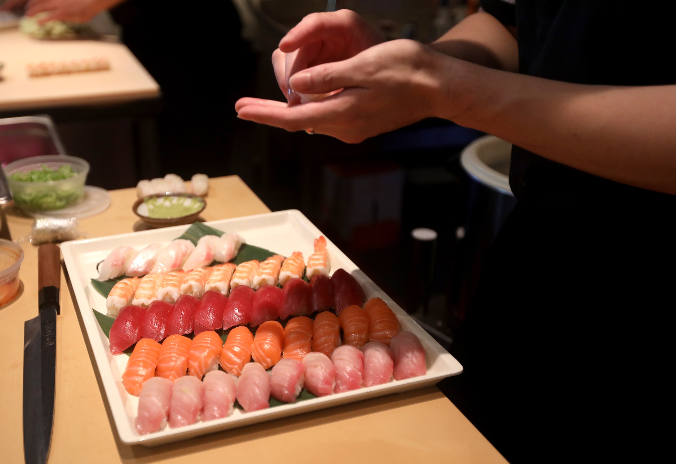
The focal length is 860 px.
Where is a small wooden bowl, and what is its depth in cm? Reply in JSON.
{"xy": [169, 220], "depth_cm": 112.3}
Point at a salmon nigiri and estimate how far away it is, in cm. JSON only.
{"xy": [140, 365], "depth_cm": 81.8}
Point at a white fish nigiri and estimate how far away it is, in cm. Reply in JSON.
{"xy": [153, 405], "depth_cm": 76.1}
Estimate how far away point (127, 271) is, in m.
0.999
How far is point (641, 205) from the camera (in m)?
0.864
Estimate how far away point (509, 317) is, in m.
0.989
